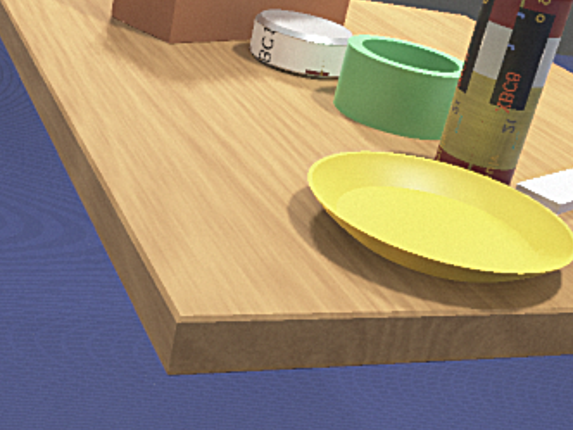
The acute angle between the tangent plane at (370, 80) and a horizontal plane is 90 deg.
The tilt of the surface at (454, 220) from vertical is 90 deg.
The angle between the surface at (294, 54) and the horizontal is 90 deg.
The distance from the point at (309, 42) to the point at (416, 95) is 12.3 centimetres.
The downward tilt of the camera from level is 23 deg.
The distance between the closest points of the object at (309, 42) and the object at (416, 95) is 2.8 centimetres.
